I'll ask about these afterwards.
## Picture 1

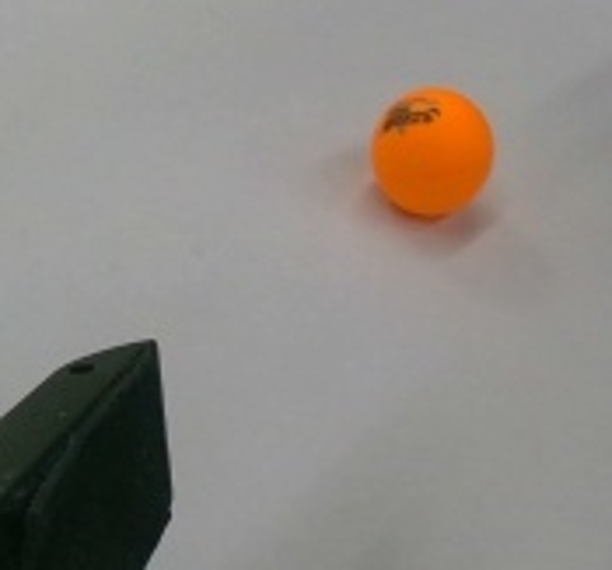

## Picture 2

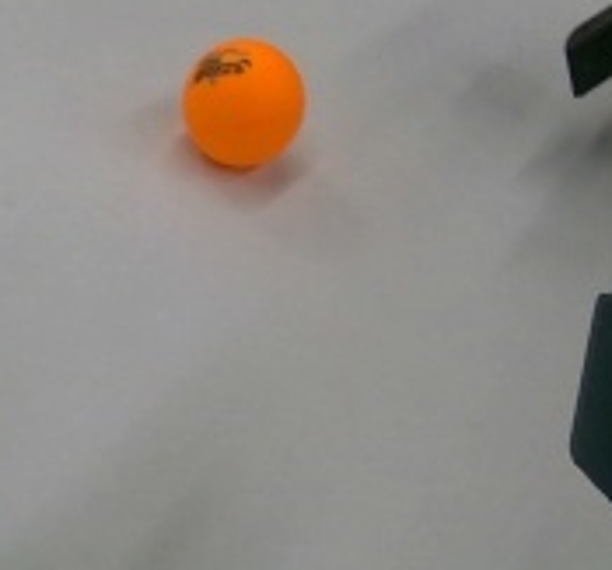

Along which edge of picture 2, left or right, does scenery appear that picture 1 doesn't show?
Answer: right
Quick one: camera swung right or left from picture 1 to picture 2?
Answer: right
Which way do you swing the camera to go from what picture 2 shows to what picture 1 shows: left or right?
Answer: left
